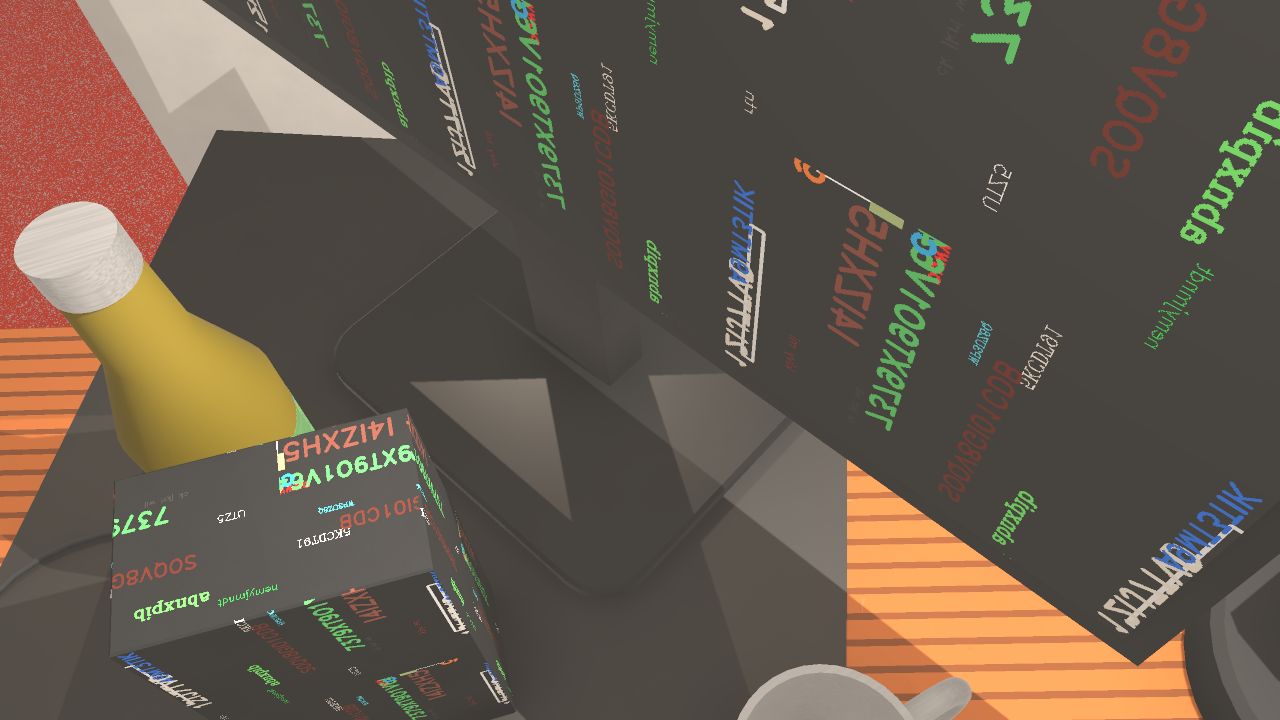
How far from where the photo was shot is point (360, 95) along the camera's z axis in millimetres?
469

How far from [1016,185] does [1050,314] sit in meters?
0.038

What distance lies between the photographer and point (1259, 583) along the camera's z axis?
0.421 meters

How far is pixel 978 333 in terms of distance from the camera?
0.881 feet

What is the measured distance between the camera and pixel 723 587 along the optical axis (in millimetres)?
467

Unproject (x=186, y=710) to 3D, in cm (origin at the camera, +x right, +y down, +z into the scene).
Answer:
(-20.4, 15.8, 44.6)

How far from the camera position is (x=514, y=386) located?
52.2 cm

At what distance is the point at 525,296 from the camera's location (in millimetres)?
555

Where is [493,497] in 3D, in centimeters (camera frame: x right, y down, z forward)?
(-7.2, 6.8, 48.7)

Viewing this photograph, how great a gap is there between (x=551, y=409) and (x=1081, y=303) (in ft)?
1.045

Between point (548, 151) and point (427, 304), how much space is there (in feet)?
0.675

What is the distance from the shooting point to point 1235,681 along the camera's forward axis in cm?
40.0

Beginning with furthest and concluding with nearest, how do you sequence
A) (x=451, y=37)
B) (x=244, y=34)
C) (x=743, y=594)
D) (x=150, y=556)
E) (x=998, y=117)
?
(x=244, y=34) → (x=743, y=594) → (x=451, y=37) → (x=150, y=556) → (x=998, y=117)

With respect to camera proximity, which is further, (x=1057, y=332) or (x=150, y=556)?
(x=150, y=556)

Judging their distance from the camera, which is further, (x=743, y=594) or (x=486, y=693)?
(x=743, y=594)

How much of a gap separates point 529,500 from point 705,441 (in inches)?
3.63

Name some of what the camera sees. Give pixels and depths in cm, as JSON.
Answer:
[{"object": "box", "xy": [307, 583], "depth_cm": 29.8}]

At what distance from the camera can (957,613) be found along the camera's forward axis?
0.455 metres
